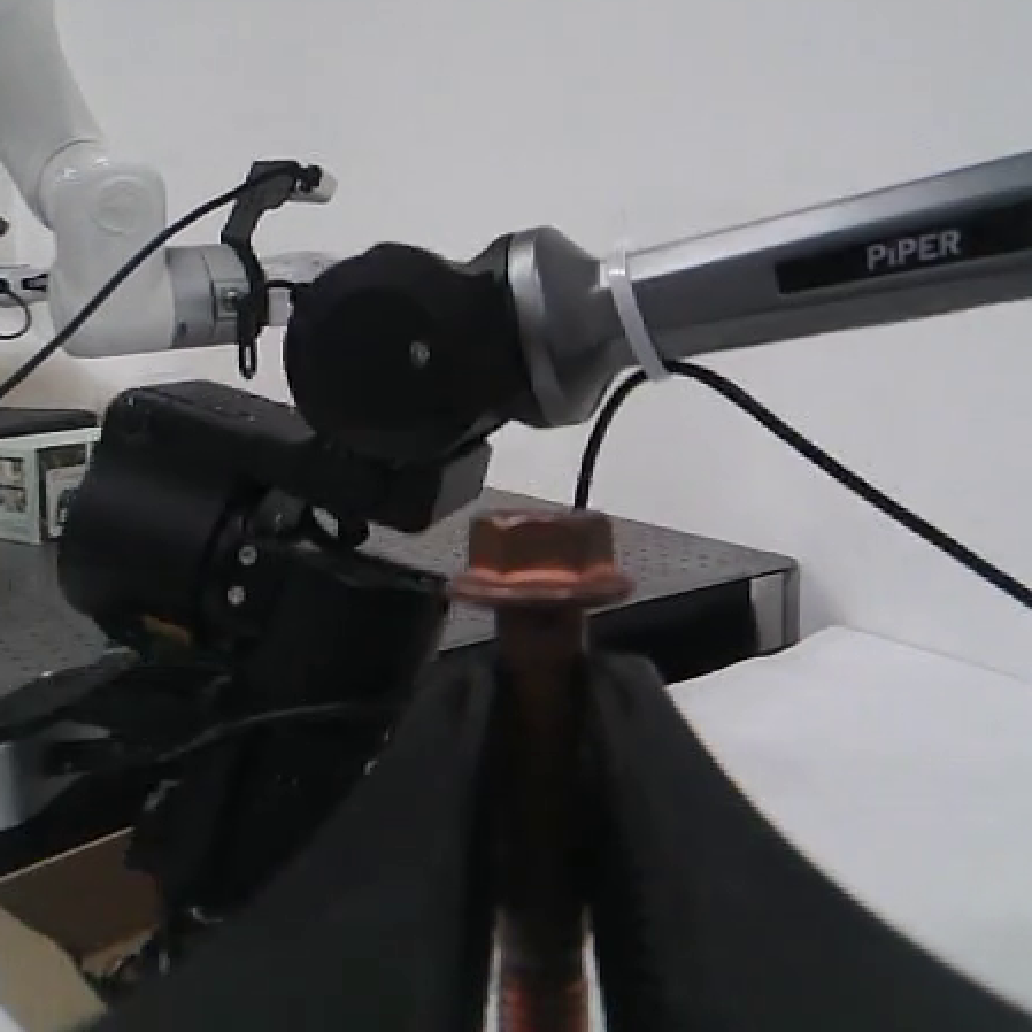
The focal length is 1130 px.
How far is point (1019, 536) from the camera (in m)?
0.860
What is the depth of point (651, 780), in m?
0.089
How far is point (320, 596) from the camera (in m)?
0.336
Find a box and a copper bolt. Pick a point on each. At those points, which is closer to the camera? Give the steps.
Box: pixel (33, 474), depth ≈ 108.3 cm
Copper bolt: pixel (543, 566), depth ≈ 11.1 cm
Compare the depths: 11.1 < 108.3
Answer: copper bolt
